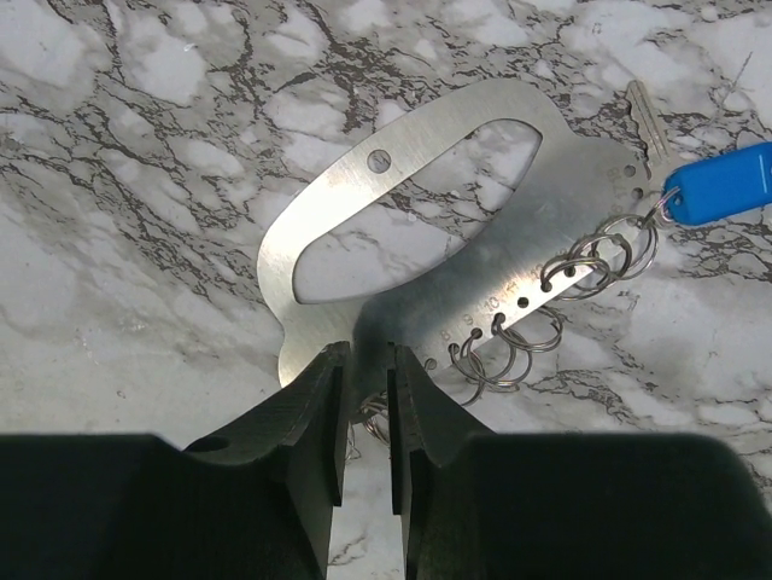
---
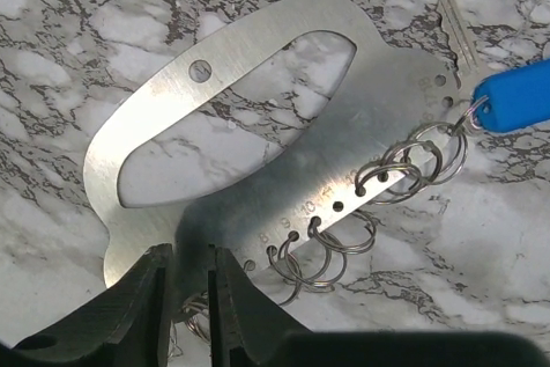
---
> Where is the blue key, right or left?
right
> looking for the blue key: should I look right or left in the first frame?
right
